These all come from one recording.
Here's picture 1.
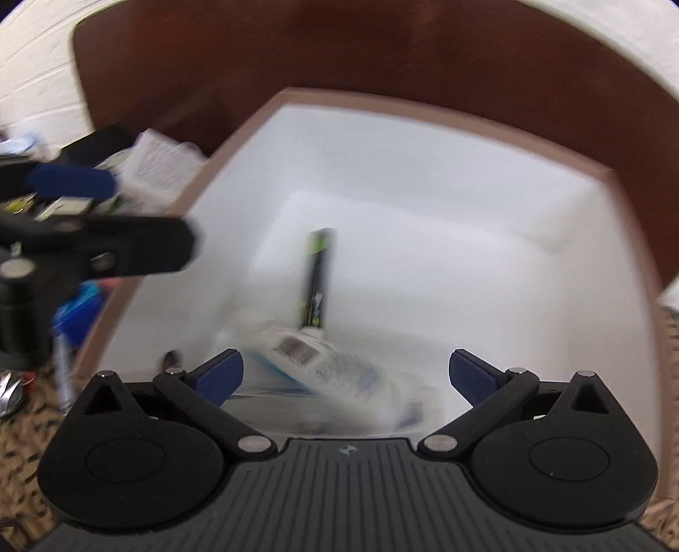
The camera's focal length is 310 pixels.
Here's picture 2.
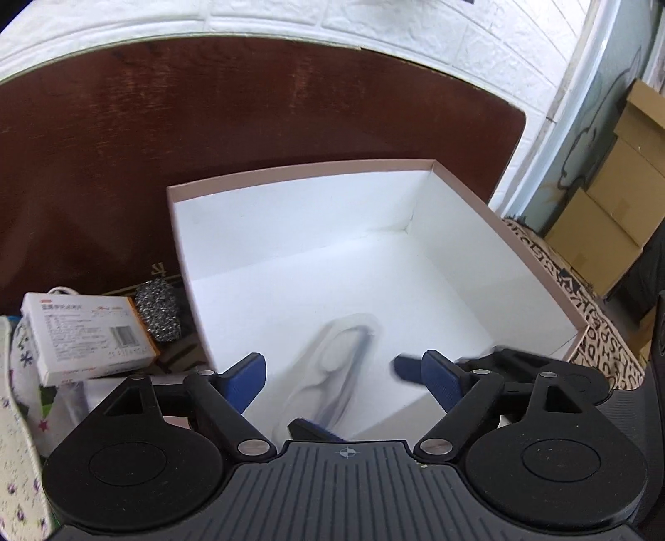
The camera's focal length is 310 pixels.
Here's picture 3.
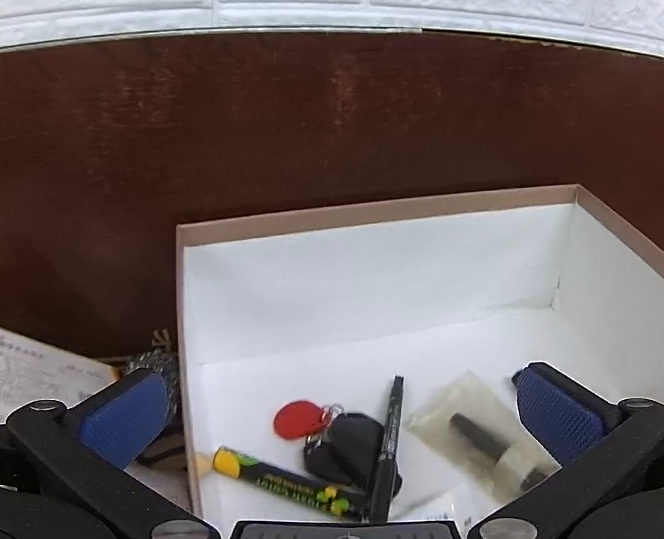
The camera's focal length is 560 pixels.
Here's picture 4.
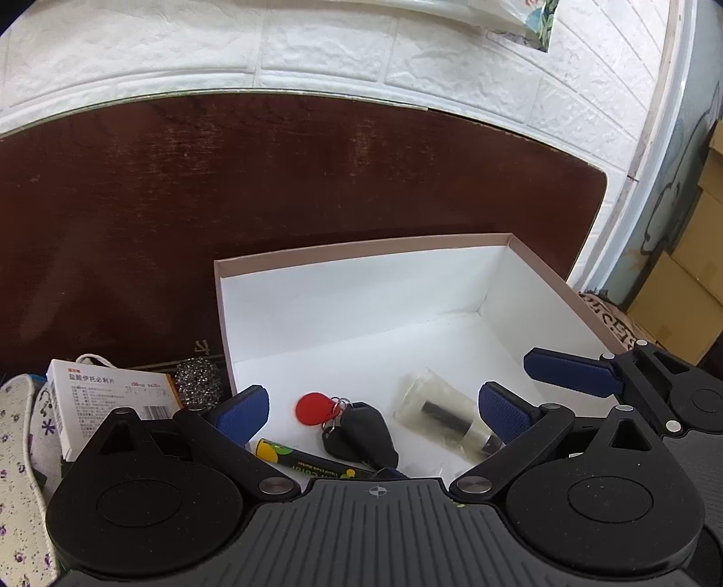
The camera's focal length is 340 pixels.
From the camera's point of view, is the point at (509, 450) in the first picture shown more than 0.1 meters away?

Nope

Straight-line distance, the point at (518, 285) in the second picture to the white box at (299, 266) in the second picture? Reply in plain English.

I'd say 0.244 meters.

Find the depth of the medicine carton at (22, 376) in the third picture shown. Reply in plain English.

The medicine carton at (22, 376) in the third picture shown sits about 0.285 meters away.

